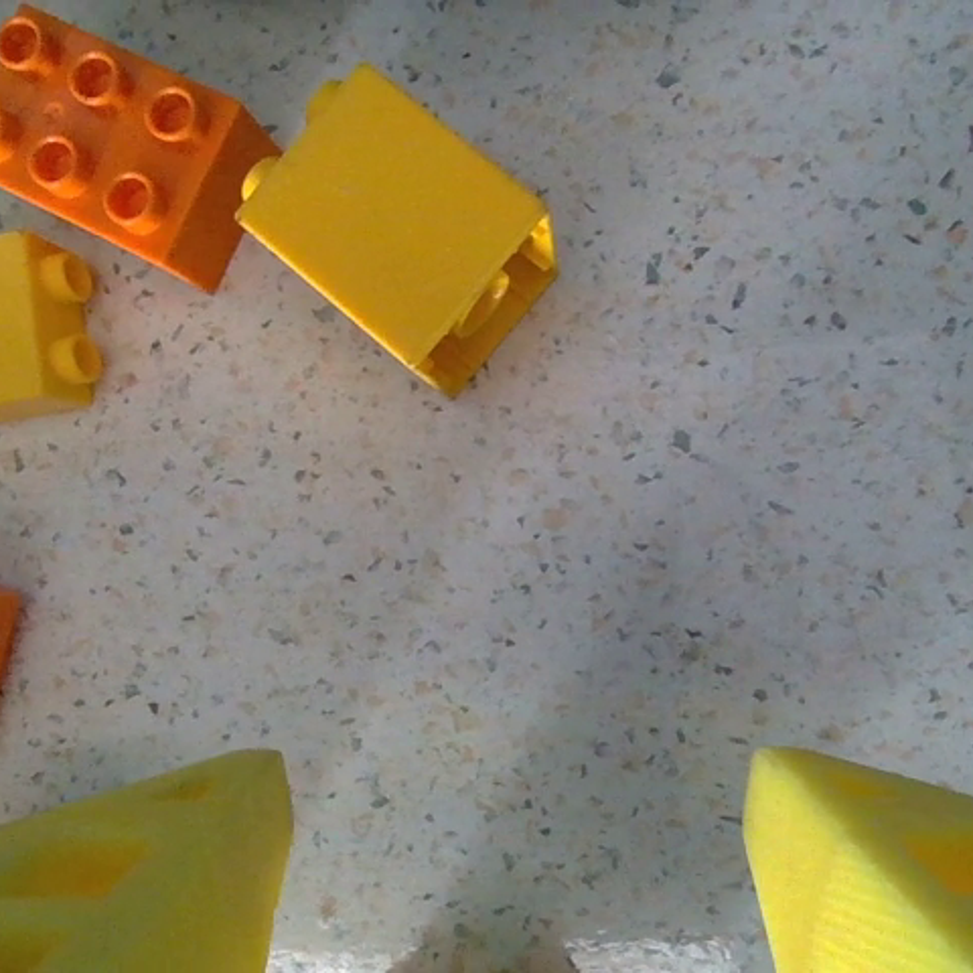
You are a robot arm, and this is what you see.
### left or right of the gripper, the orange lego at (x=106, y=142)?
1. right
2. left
2

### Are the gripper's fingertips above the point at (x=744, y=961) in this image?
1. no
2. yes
2

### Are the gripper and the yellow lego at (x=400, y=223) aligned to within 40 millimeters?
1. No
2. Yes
1

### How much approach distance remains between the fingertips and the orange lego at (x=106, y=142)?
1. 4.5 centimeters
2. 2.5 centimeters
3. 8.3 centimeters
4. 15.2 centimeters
3

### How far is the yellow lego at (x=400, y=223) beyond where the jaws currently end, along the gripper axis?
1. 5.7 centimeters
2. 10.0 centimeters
1

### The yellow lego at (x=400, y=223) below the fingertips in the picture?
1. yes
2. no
2

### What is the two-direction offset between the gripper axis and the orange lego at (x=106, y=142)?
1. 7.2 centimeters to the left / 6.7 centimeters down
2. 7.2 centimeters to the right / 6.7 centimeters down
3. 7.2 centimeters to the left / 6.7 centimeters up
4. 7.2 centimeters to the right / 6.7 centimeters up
3

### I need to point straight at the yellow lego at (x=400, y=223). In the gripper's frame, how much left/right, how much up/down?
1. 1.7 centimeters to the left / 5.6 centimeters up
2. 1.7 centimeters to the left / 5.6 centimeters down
1

